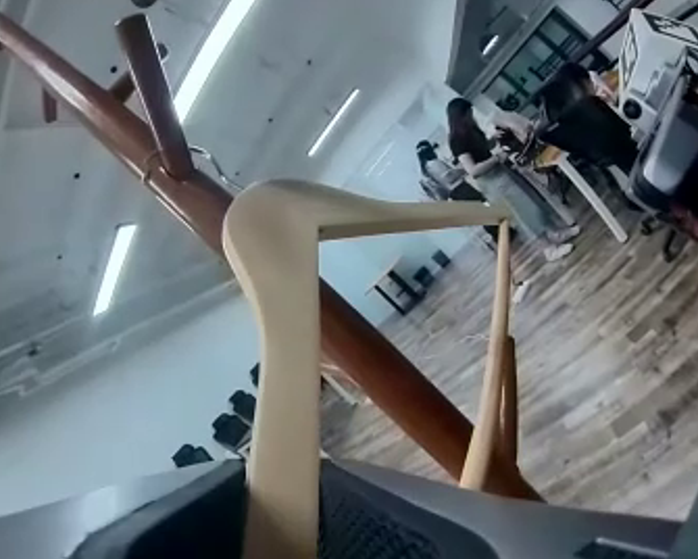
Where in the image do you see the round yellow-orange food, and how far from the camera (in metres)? This photo doesn't show any round yellow-orange food.
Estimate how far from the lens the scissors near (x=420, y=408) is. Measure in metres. No scissors in view, so I can't say.
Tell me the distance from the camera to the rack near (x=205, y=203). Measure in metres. 0.17m
